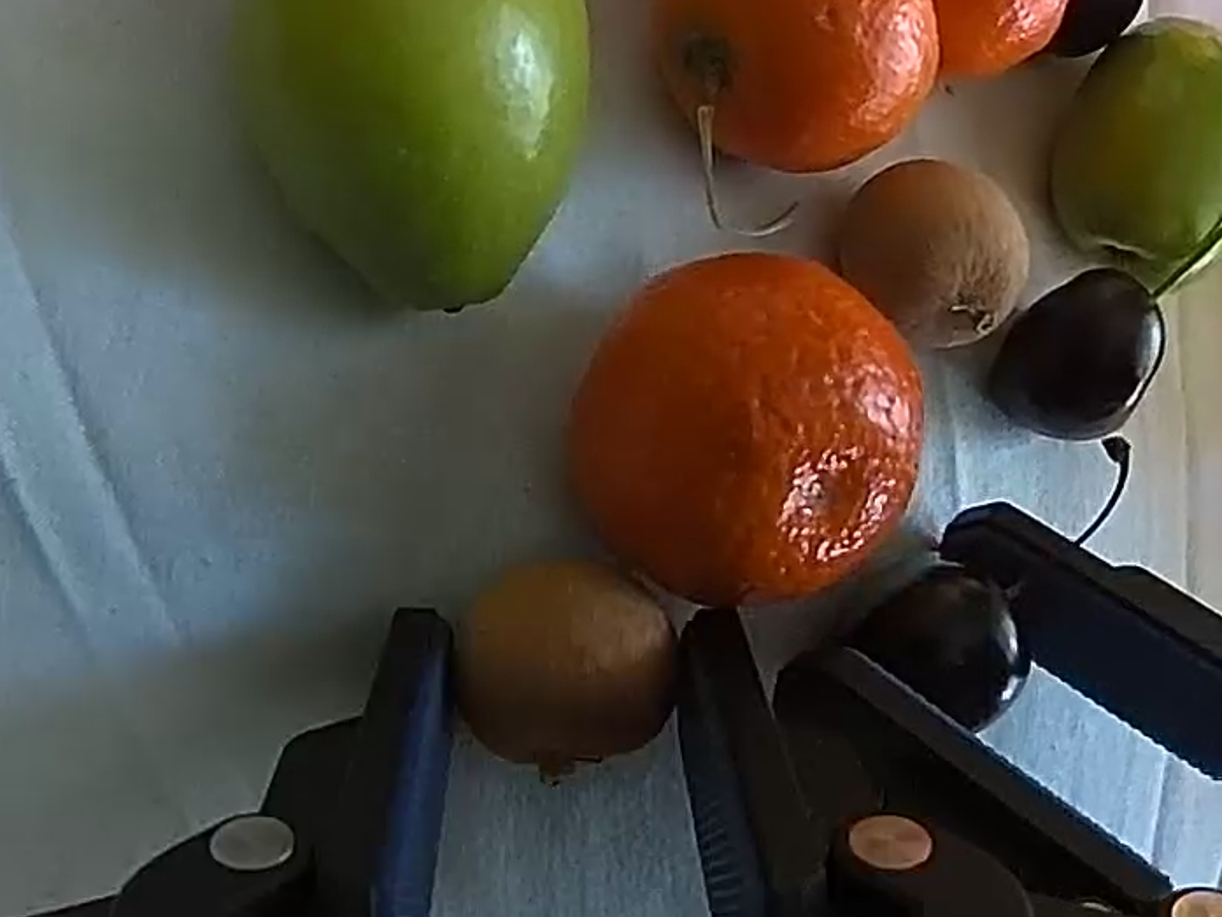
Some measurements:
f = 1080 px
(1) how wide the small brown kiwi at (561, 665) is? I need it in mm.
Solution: About 24 millimetres.
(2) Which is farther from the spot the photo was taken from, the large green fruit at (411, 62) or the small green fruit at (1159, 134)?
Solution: The small green fruit.
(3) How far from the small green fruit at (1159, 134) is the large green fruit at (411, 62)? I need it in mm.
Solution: About 115 millimetres.
